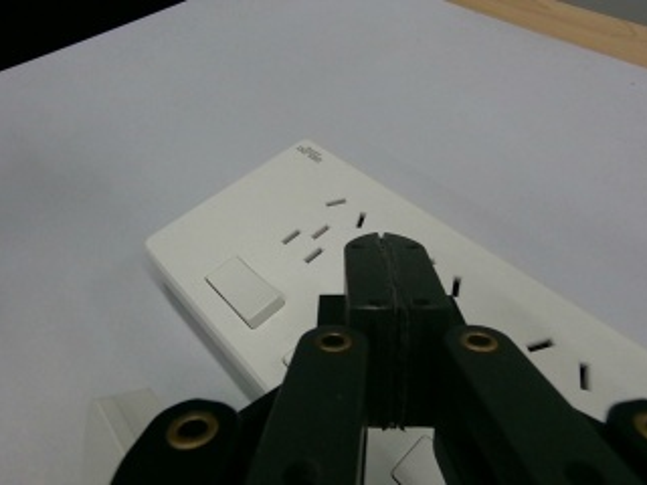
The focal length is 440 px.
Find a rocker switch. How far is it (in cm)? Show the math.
Pixel: (243, 294)
Endpoints: (229, 306), (259, 276)
Size in pixels = √((259 - 229)² + (306 - 276)²) = 42 px
True size ≈ 1.4 cm
Distance = focal length × true size / size in pixels = 440 × 1.4 / 42 = 14.7 cm
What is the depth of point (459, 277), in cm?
14.6
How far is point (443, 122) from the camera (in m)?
0.239
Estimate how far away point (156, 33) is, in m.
0.340
